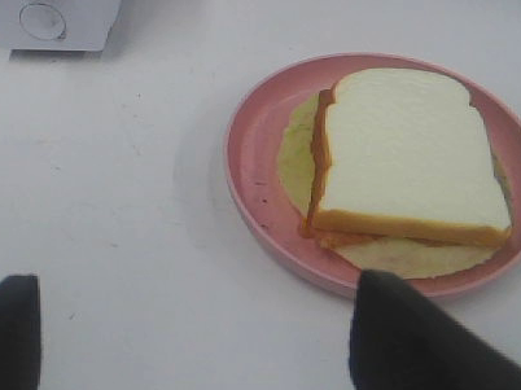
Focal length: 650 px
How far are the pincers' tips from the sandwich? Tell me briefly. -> approx 0.301 metres
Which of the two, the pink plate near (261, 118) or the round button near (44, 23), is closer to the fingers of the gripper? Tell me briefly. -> the pink plate
